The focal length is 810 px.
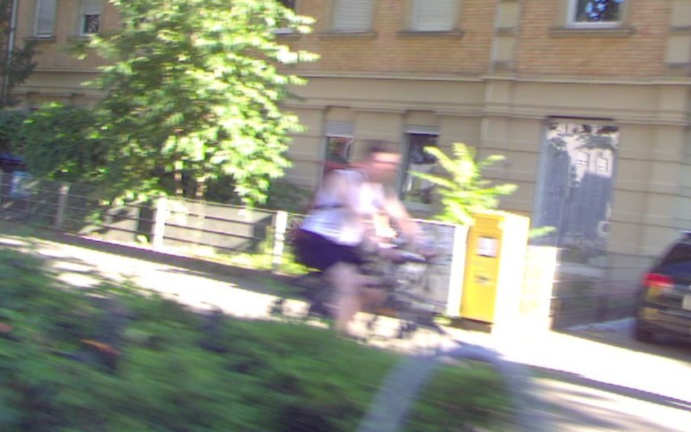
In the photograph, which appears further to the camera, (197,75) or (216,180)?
(216,180)

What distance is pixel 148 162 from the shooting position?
48.6ft

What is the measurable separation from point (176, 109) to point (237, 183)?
286 centimetres

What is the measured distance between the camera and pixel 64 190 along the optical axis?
1447 cm

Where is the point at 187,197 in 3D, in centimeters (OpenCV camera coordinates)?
(-271, -32, 1429)

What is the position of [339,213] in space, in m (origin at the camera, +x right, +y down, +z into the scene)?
(-0.03, -0.01, 5.79)

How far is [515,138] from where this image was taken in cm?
1588

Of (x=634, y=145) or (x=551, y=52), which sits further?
(x=551, y=52)

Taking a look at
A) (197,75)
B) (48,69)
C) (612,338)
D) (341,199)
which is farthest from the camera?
(48,69)

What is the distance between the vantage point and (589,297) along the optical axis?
1240 centimetres

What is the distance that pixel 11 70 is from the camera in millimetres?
23337

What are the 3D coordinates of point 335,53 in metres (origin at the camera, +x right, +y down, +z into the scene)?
(-0.19, -3.64, 18.86)

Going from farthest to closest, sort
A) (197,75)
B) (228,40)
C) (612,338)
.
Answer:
(197,75) > (228,40) > (612,338)

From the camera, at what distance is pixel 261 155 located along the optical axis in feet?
42.5

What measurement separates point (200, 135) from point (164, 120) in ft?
7.18

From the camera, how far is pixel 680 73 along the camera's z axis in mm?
13940

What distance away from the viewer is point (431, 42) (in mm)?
17342

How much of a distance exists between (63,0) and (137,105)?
13578mm

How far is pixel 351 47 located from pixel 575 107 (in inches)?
227

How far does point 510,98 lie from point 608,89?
199cm

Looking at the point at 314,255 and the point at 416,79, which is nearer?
the point at 314,255

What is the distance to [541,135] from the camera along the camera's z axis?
1571 cm

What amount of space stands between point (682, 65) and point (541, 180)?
3.38 m
